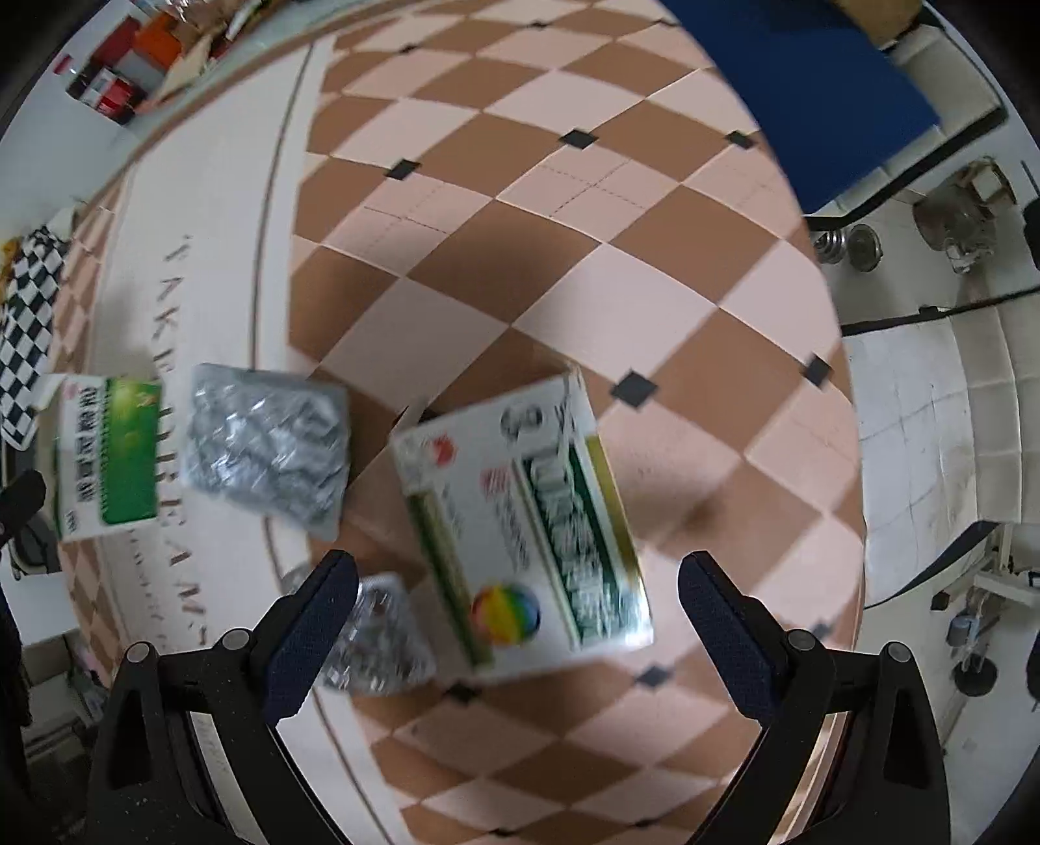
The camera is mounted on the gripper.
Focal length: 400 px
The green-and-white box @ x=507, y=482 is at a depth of 14.3cm.
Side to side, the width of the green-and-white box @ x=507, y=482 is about 7.4cm.
